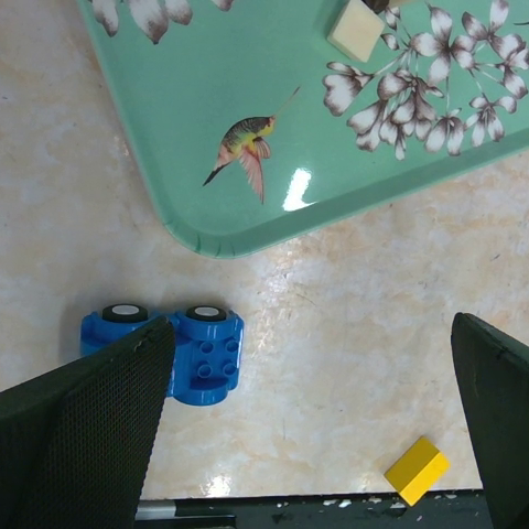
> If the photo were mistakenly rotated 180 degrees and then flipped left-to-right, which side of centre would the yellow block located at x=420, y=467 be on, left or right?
right
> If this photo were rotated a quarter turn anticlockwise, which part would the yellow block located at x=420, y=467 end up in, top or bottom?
top
